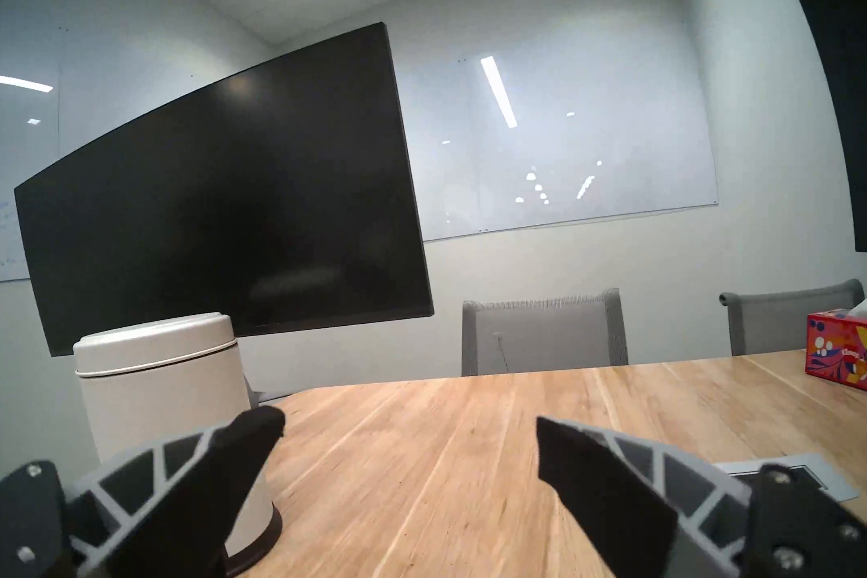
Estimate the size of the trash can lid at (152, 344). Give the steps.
Physical span: about 15.1 cm
Endpoints: (76, 360), (232, 328)
Span in pixels = sqrt((232 - 76)^2 + (360 - 328)^2) = 159 px
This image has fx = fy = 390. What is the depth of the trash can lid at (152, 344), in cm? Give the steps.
Distance = focal length * physical span / span in pixels = 390 * 15.1 / 159 = 37.0 cm
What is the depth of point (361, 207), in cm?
48.7
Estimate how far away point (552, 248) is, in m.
2.59
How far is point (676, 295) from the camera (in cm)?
235.9
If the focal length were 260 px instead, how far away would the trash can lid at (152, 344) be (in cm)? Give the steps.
Distance = focal length * physical span / span in pixels = 260 * 15.1 / 159 = 24.7 cm
